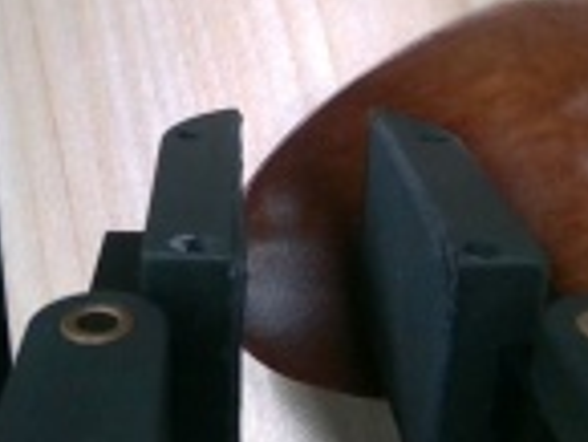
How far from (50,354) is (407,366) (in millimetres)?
33

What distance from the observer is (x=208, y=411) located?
0.07m

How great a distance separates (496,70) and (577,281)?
0.02m

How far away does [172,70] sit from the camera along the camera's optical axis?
0.14 m

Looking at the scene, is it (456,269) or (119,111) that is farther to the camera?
(119,111)

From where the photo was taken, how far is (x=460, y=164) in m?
0.08

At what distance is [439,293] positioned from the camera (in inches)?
2.82

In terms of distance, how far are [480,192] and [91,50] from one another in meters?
0.09

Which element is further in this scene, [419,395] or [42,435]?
[419,395]

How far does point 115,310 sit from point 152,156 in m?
0.07

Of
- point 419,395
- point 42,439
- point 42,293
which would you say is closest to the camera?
point 42,439

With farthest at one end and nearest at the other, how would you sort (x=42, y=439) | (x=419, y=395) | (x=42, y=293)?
(x=42, y=293), (x=419, y=395), (x=42, y=439)

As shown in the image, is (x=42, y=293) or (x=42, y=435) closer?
(x=42, y=435)

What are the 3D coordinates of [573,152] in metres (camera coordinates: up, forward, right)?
(0.007, 0.089, 0.027)

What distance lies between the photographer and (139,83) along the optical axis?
0.14 m

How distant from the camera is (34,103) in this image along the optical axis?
14.7 cm

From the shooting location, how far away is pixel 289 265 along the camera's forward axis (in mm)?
97

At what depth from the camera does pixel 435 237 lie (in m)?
0.07

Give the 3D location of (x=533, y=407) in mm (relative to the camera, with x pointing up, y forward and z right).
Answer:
(-14, 70, 18)

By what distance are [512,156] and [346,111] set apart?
1.9cm

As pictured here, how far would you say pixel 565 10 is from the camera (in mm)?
91

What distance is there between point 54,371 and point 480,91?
2.09 inches

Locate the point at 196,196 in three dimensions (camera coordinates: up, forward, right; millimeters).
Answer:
(2, 80, -9)
